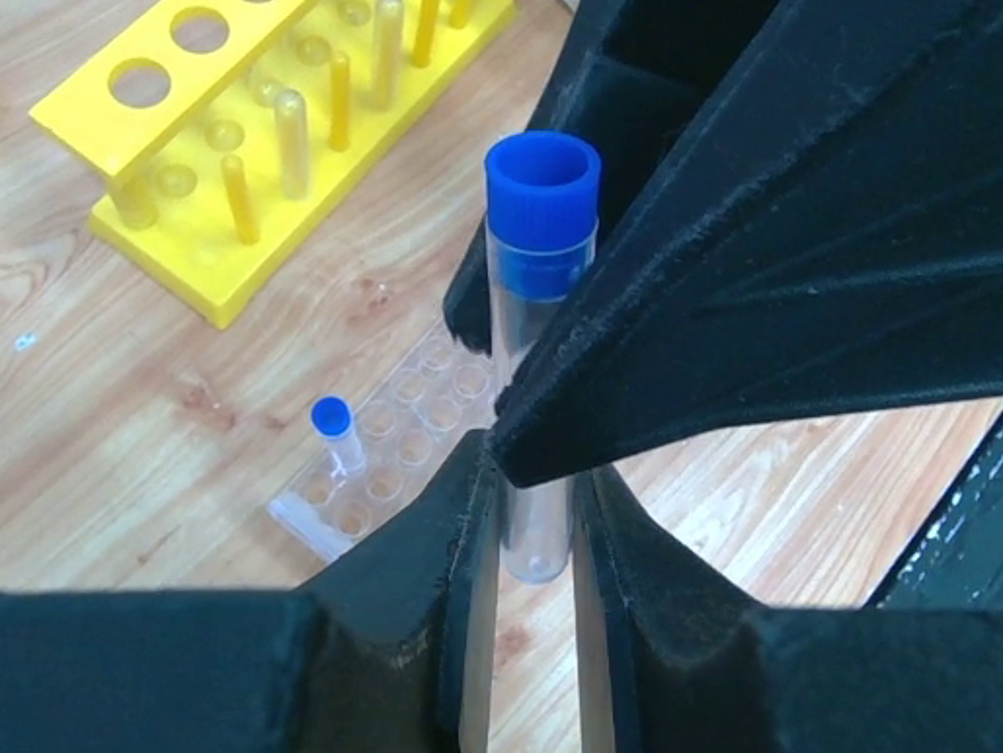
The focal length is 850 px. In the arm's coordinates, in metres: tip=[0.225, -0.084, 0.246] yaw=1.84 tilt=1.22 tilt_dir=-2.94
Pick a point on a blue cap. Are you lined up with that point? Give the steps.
Blue cap: pixel (527, 279)
Going straight down, the gripper lands at: (537, 460)
Error right in the image ≈ -0.012 m
Error up in the image ≈ 0.008 m
Image right, in the arm's axes = (cos(yaw), sin(yaw)) = (cos(1.84), sin(1.84)) = (-0.266, 0.964)
Image up, in the arm's axes = (-sin(yaw), cos(yaw)) = (-0.964, -0.266)
Move = error right × image right + error up × image up = -0.012 × (-0.266, 0.964) + 0.008 × (-0.964, -0.266) = (-0.005, -0.014) m
Goal = tip + move = (0.225, -0.084) + (-0.005, -0.014) = (0.220, -0.098) m
Length of the move = √((-0.005)² + (-0.014)²) = 0.015 m
Lined up (within 0.02 m)? 0.015 < 0.02, so yes
